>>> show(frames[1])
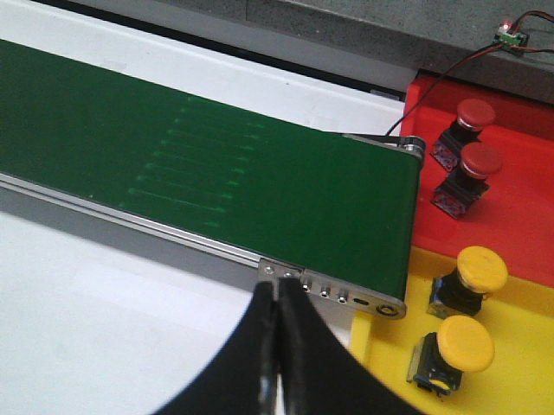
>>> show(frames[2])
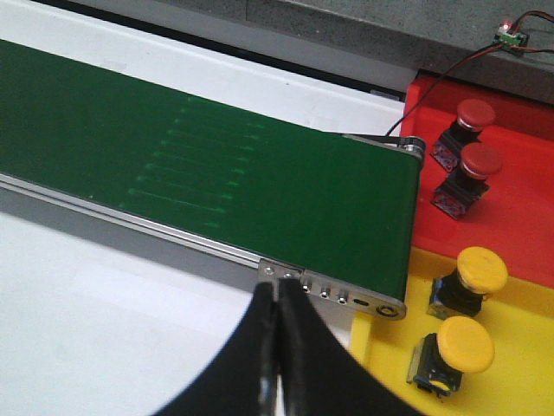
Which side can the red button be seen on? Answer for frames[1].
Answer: right
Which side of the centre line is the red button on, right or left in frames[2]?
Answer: right
